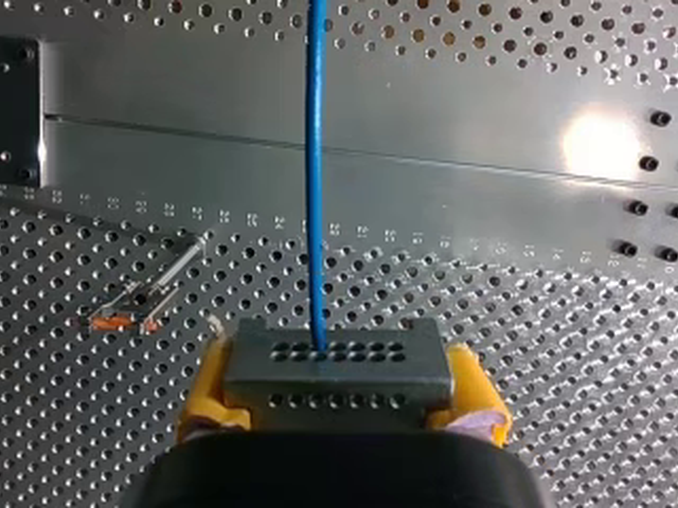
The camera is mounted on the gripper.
What's the camera depth reading for the surface at [509, 322], in meters?
Answer:
About 0.474 metres.
What is the direct line distance between the surface at [189, 64] and the surface at [657, 434], in meters?
Answer:
About 0.441 metres.
how far away is the surface at [416, 142] from the camera in this shot
Measure in meters.
Answer:
About 0.441 metres.
